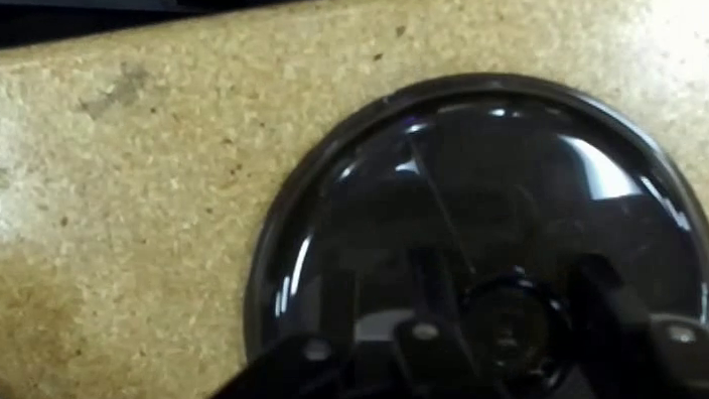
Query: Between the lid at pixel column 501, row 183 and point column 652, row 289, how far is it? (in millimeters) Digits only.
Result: 48
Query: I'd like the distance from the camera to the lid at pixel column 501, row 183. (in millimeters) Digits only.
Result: 183
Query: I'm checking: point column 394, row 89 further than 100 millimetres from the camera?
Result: yes
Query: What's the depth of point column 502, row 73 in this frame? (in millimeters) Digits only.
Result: 194
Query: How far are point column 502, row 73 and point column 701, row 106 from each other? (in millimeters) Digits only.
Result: 55
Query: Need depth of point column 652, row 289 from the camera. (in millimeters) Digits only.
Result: 187
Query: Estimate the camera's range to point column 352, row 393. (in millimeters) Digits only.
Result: 118
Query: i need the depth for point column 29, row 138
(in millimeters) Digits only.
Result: 192
